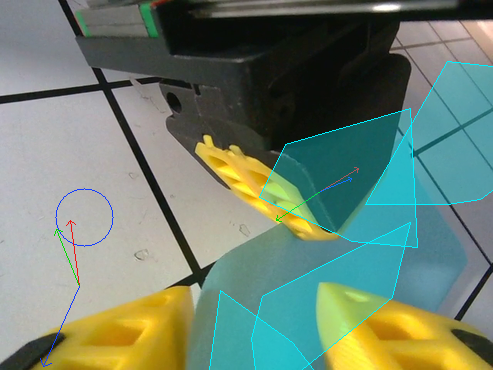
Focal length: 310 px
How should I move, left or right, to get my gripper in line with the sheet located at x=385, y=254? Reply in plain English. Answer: Pretty sure it's right.
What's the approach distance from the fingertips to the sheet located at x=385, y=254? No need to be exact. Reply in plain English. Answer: Roughly 3 in.
